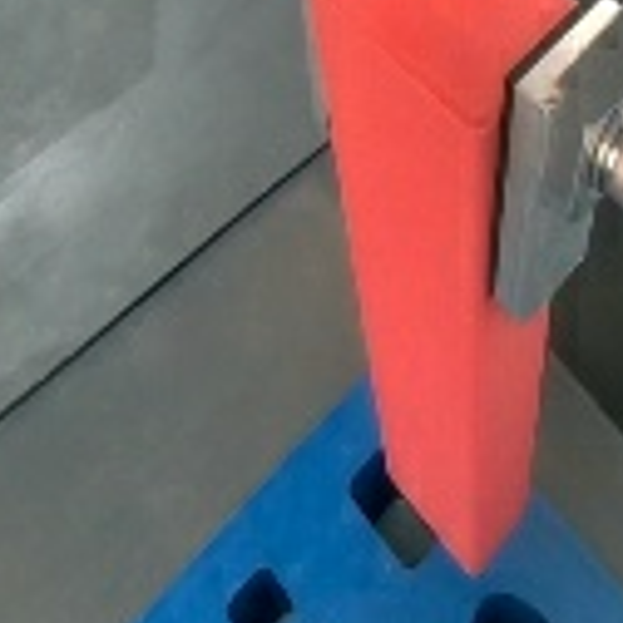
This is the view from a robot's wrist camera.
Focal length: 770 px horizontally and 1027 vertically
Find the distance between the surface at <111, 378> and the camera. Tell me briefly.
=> Maybe 454 mm.
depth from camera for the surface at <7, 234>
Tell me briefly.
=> Roughly 449 mm.
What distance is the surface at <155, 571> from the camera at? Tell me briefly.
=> Looks like 398 mm.
